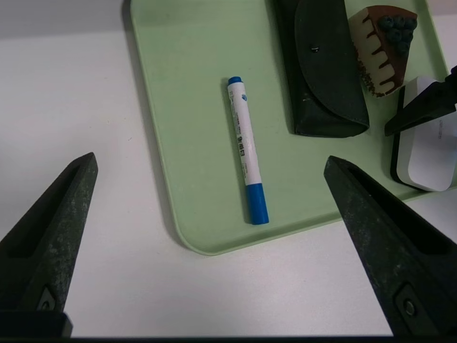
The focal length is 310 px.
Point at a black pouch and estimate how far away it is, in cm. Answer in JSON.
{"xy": [318, 51], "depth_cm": 30.6}
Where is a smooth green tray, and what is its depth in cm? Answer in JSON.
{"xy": [206, 39], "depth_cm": 31.5}
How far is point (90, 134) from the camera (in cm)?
27.3
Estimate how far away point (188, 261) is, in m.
0.277
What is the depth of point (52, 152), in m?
0.263
